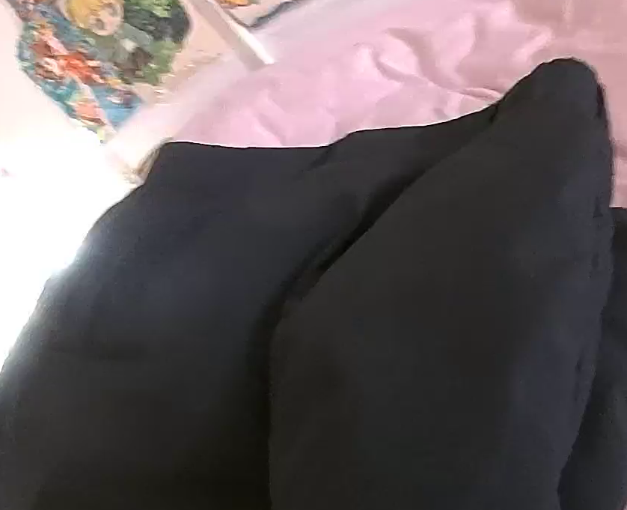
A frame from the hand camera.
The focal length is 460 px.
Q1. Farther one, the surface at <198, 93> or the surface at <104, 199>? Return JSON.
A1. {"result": "surface at <104, 199>"}

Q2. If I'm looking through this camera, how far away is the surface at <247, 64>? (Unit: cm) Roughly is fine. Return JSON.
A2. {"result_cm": 77}

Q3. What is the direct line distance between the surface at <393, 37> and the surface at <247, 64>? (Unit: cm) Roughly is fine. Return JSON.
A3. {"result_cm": 34}

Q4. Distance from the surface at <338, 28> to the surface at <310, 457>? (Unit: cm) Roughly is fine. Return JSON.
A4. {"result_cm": 71}

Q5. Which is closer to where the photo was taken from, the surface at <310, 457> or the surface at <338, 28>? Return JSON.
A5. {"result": "surface at <310, 457>"}

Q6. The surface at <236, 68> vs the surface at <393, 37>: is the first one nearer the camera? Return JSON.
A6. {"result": false}

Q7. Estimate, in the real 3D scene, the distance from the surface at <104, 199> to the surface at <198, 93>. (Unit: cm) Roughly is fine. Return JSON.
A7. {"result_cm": 55}

